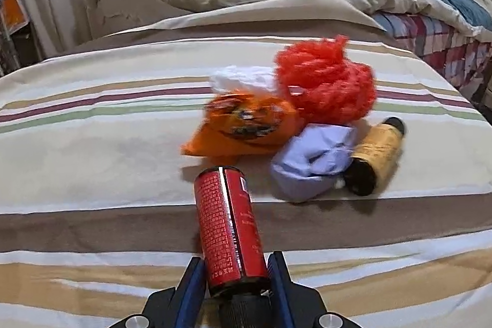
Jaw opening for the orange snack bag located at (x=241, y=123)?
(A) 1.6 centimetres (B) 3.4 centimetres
B
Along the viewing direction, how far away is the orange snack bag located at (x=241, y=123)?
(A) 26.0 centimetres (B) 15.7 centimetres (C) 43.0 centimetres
B
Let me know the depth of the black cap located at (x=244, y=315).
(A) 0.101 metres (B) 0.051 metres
A
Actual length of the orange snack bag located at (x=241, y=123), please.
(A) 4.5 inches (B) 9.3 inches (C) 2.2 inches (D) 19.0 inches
C
